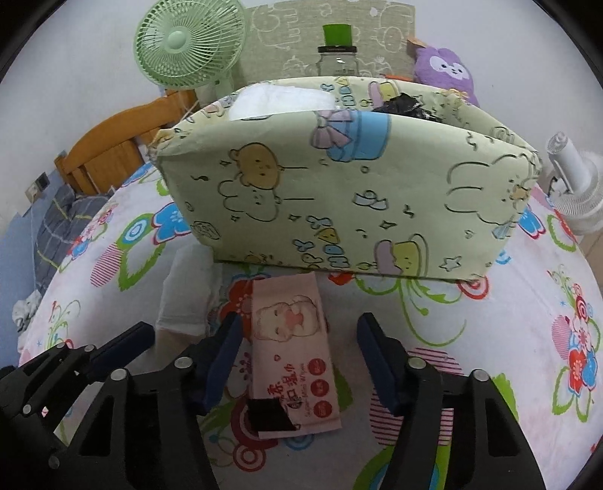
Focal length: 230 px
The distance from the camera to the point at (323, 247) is 0.12 metres.
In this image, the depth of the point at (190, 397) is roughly 0.06 metres.
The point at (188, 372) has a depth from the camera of 0.07 metres.
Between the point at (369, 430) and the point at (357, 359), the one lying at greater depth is the point at (357, 359).
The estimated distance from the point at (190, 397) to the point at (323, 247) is 0.10 metres.
